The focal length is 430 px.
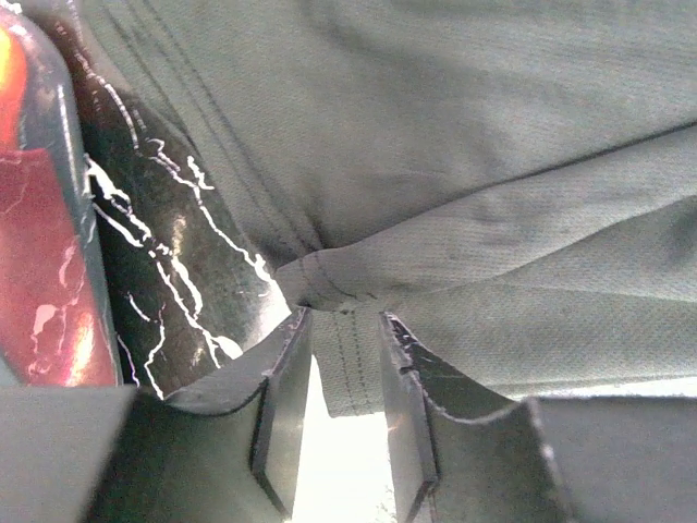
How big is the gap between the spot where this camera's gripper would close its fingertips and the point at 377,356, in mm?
32

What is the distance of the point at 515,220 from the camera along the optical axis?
131mm

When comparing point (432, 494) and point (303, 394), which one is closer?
point (432, 494)

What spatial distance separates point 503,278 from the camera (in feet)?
0.480

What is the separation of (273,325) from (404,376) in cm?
11.5

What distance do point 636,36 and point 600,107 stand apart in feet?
0.063

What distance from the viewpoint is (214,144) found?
0.161 meters

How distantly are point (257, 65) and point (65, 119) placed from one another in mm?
80

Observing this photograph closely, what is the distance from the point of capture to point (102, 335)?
200 mm

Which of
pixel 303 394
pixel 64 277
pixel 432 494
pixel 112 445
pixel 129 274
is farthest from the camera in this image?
pixel 129 274

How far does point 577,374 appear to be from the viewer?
151 mm

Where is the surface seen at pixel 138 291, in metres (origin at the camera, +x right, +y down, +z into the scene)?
(-0.105, 0.013, 0.210)

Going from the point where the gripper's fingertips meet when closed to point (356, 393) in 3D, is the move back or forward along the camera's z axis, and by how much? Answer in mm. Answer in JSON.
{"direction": "forward", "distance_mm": 27}

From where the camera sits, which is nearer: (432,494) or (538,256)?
(432,494)

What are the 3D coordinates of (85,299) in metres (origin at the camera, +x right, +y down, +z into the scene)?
(-0.118, 0.015, 0.187)

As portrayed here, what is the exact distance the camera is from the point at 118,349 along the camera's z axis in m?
0.213

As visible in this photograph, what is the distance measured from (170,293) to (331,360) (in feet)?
0.289

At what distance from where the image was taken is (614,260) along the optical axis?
0.428ft

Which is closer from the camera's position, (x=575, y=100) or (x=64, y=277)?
(x=575, y=100)

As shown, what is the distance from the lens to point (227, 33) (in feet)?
0.486

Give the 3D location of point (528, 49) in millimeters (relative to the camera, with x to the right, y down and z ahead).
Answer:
(53, -64, 124)

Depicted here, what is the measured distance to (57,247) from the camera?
17.0 cm

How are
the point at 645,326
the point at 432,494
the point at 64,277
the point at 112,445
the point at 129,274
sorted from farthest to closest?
the point at 129,274 → the point at 64,277 → the point at 645,326 → the point at 432,494 → the point at 112,445

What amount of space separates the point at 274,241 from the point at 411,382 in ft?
0.308

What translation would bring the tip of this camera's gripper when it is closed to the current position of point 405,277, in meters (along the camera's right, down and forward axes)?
(0.021, -0.015, -0.005)

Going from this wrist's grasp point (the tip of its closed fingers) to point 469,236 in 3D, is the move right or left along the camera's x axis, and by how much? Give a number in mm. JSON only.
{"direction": "right", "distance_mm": 40}

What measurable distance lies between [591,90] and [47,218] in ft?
0.641
